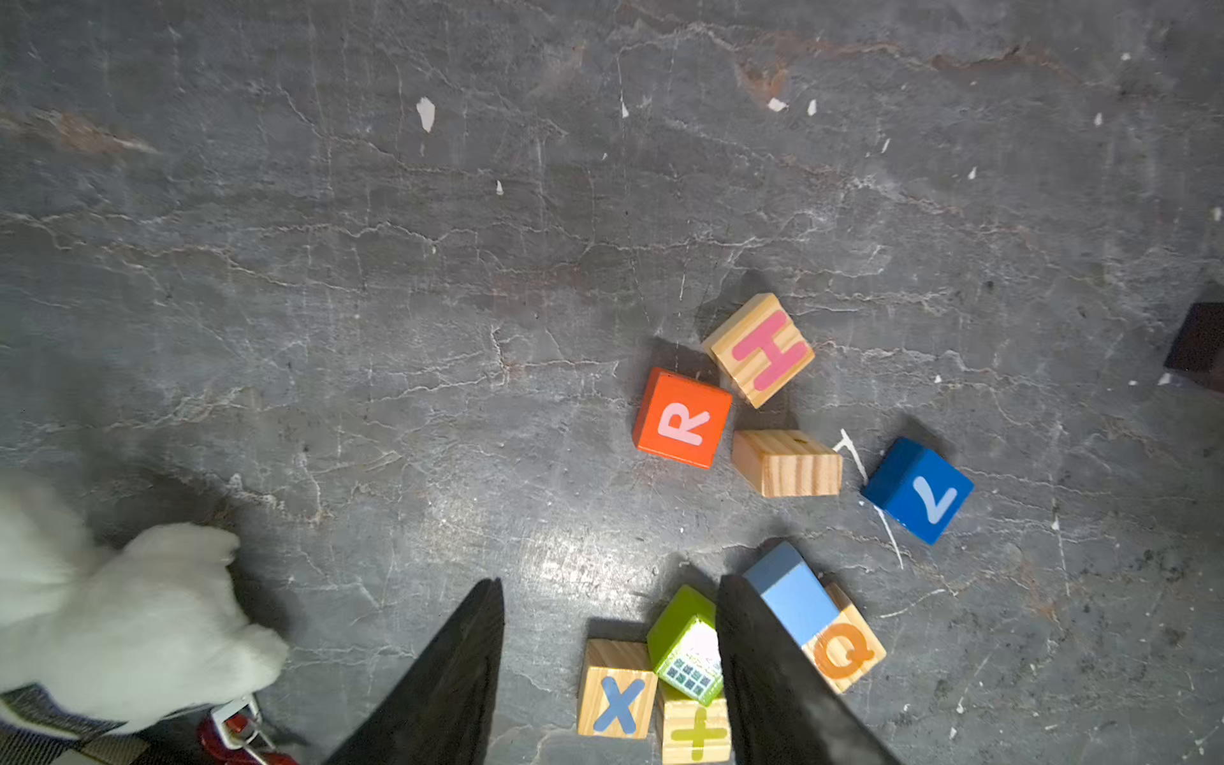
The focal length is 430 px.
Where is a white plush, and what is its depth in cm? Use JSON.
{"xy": [129, 630], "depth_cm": 13.1}
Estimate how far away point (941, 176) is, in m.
0.173
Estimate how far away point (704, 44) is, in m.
0.159
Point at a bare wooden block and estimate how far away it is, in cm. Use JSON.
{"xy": [788, 466], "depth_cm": 15.0}
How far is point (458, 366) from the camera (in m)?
0.166
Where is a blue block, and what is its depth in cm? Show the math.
Location: (920, 489)
Endpoints: (896, 519), (940, 457)
Size in pixels = √((940 − 896)² + (519 − 457)²) = 76 px
Physical size ≈ 2.9 cm
Depth = focal length × physical size ÷ size in pixels = 430 × 2.9 ÷ 76 = 16.4 cm
